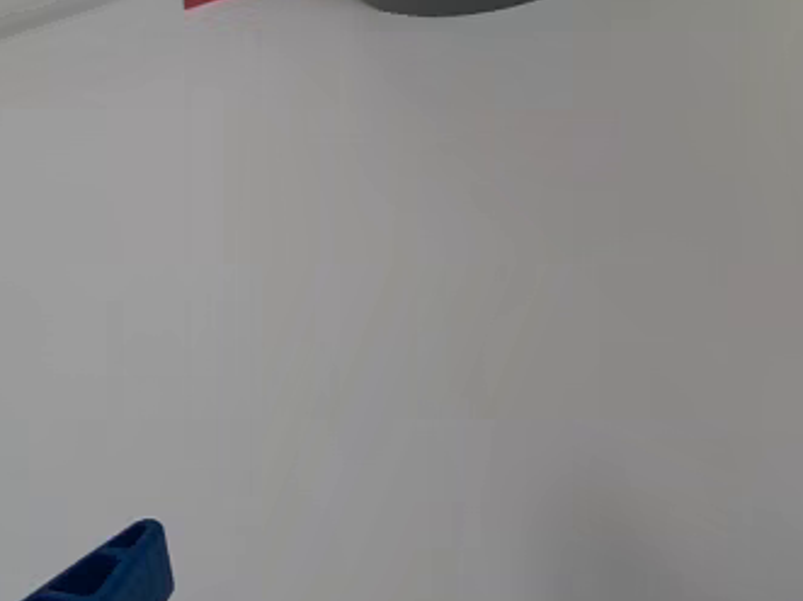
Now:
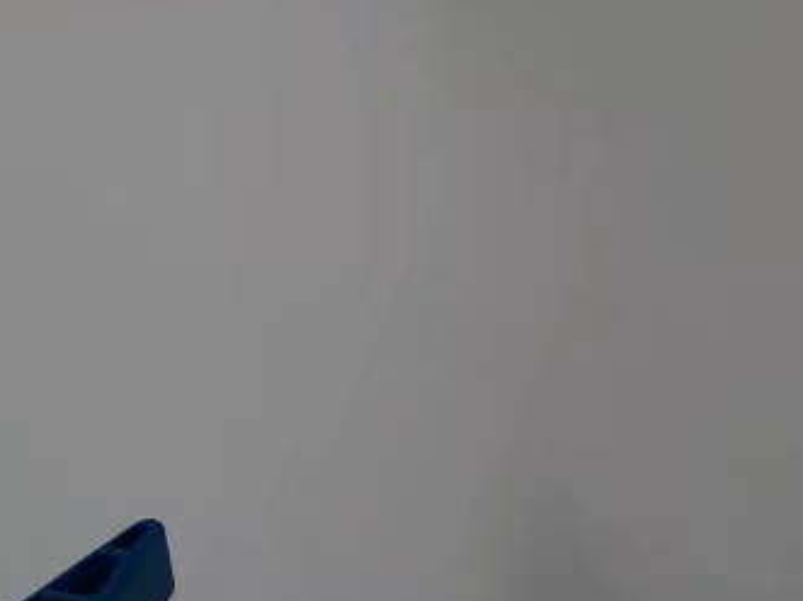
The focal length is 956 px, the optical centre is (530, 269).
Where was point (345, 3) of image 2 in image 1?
[279, 101]
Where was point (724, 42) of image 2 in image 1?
[665, 121]
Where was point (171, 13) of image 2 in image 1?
[100, 120]
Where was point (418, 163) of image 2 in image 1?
[360, 268]
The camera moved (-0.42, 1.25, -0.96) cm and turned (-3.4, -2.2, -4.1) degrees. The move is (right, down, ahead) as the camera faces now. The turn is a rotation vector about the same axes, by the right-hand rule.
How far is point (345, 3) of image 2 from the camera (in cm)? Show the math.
In image 1: (279, 101)
Lens distortion: small
Corrected for the turn = (279, 101) rotated by (3.4, 2.2, 4.1) degrees = (330, 27)
Disparity in y = 27 − 3 = 24 px
Pixels from centre = 27 − 269 = -242 px
Depth = (focal length × move down − pixels from centre × move ahead) ÷ disparity = (956 × 1.25 − (-242) × (-0.96)) ÷ 24 = (1195 − 232.32) ÷ 24 = 962.68 ÷ 24 = 40.1 cm
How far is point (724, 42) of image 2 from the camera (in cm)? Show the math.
In image 1: (665, 121)
Lens distortion: small
Corrected for the turn = (665, 121) rotated by (3.4, 2.2, 4.1) degrees = (717, 73)
Disparity in y = 73 − 42 = 31 px
Pixels from centre = 73 − 269 = -196 px
Depth = (focal length × move down − pixels from centre × move ahead) ÷ disparity = (956 × 1.25 − (-196) × (-0.96)) ÷ 31 = (1195 − 188.16) ÷ 31 = 1006.84 ÷ 31 = 32.5 cm
